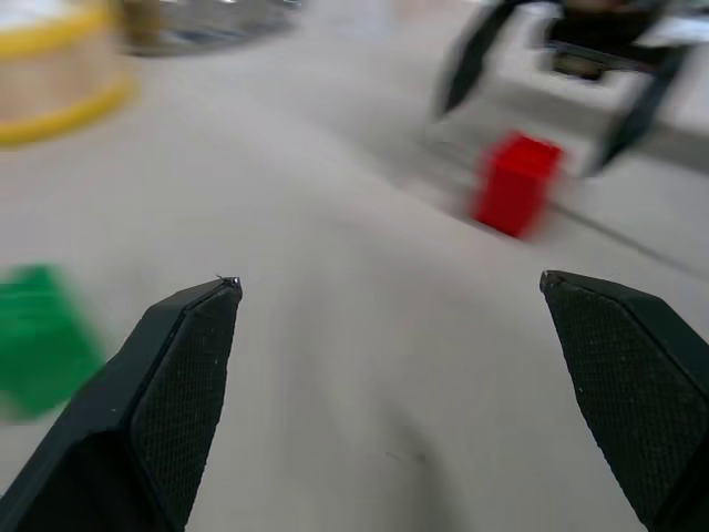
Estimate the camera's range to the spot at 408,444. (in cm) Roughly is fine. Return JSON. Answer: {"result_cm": 15}
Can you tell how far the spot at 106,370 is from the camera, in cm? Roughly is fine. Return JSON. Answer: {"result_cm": 6}
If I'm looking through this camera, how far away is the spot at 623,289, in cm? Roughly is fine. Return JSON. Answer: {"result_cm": 8}
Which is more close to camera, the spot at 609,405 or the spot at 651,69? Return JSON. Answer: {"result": "spot at 609,405"}
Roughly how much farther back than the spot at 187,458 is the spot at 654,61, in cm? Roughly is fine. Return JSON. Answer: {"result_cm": 14}
